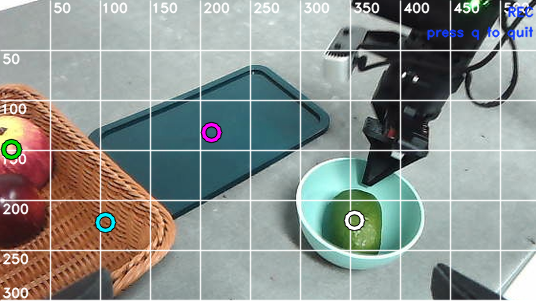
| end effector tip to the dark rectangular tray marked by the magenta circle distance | 43 centimetres |
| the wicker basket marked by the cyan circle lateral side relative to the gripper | left |
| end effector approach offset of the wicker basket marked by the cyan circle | 28 centimetres |
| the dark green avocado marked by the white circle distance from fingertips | 30 centimetres |
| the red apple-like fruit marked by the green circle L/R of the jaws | left |
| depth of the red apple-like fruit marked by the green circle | 41 centimetres |
